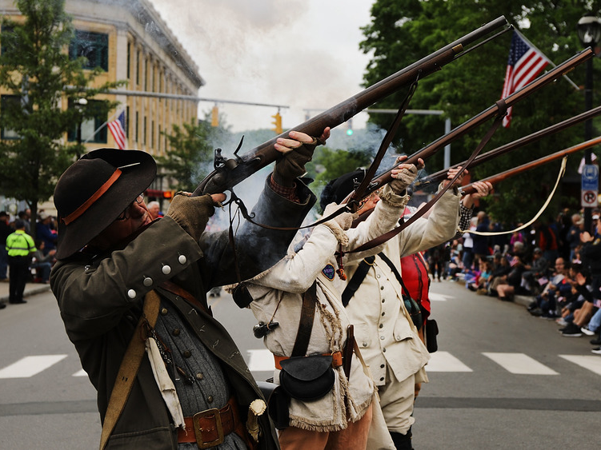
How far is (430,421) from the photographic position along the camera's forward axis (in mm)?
7390

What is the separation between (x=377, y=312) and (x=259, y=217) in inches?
66.1

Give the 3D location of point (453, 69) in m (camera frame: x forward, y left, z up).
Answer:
(23.71, -4.76, 4.84)

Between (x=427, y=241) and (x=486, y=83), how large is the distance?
16.1m

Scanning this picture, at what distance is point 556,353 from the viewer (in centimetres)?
1163

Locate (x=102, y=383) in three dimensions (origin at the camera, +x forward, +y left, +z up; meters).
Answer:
(2.74, 0.70, -0.56)

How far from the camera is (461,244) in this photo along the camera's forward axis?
27.5 metres

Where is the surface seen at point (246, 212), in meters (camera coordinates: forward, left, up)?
(3.00, 0.21, 0.05)

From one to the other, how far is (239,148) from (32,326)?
1279 centimetres

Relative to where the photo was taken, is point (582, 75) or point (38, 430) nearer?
point (38, 430)

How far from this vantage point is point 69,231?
8.78 feet

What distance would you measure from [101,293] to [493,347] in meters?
10.5

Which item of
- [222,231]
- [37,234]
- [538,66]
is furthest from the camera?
[37,234]

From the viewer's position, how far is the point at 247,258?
3.16 meters

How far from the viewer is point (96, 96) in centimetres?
2359

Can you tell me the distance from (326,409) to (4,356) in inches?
355

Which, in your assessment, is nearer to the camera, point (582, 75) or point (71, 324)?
point (71, 324)

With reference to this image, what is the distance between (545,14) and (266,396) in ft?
72.2

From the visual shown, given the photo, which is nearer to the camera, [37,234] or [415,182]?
[415,182]

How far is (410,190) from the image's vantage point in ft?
14.9

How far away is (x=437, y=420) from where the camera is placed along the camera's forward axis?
24.4ft

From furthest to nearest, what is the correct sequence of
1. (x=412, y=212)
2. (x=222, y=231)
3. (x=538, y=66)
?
(x=538, y=66) → (x=412, y=212) → (x=222, y=231)

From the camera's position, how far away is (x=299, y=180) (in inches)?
118
